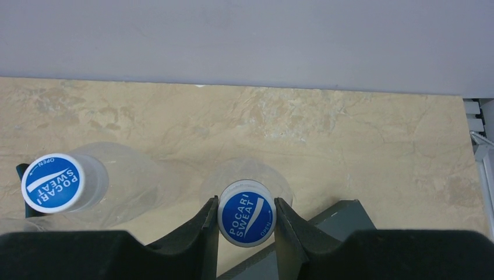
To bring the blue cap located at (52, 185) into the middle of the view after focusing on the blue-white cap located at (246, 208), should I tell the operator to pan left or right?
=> Left
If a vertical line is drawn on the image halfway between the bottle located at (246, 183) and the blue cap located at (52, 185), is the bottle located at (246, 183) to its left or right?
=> Right
